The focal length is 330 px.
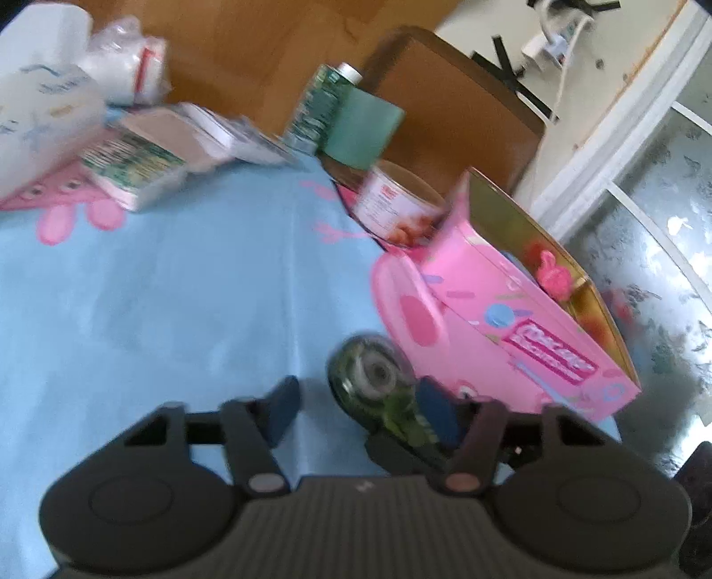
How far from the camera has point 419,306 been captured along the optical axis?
0.260m

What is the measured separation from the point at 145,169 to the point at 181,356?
132mm

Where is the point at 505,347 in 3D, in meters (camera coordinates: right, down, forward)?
(0.133, 0.038, 0.293)

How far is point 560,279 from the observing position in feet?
1.502

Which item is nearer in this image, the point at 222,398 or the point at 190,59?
the point at 222,398

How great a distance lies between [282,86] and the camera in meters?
0.380

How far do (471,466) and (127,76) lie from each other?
41.9cm

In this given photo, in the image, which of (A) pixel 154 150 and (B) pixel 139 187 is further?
(A) pixel 154 150

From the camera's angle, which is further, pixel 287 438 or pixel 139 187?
pixel 139 187

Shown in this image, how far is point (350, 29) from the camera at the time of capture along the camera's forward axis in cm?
33.1

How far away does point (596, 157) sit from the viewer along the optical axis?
0.512 m

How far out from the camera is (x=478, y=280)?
266 millimetres

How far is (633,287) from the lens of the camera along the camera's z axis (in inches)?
18.25

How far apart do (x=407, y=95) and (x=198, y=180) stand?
334 mm

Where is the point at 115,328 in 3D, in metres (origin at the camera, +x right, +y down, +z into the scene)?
(-0.118, 0.011, 0.124)

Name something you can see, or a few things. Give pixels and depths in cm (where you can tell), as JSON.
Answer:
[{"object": "dispenser", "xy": [372, 385], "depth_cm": 14.9}, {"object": "tissue pack", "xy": [40, 103]}, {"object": "small green-patterned packet", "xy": [134, 167], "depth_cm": 16.5}, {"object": "small cup", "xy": [396, 207], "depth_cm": 29.2}, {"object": "open pink biscuit tin", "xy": [556, 352], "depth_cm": 27.7}]

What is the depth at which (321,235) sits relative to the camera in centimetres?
26.1

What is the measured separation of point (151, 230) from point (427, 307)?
21.2 centimetres
